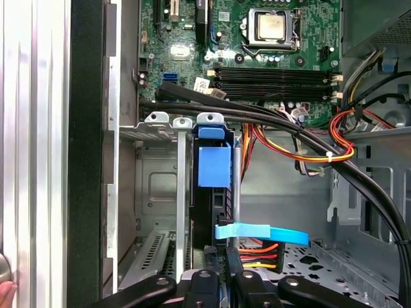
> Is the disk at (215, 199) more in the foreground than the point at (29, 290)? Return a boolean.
true
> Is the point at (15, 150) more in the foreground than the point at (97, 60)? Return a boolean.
false
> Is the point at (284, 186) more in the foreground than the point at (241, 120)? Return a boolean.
false
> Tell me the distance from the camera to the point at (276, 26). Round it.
31 cm
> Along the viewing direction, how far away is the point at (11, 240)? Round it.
31 cm
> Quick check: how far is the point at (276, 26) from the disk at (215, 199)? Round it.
25 cm
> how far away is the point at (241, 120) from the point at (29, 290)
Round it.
33 cm
